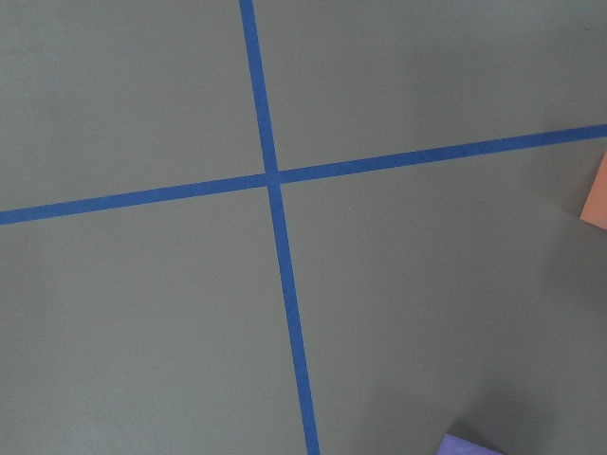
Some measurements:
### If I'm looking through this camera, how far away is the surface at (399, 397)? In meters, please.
0.350

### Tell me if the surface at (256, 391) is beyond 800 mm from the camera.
No.

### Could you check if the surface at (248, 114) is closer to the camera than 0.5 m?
Yes.

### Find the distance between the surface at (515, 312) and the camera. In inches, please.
13.7

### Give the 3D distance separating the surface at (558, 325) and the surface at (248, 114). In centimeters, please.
29.5

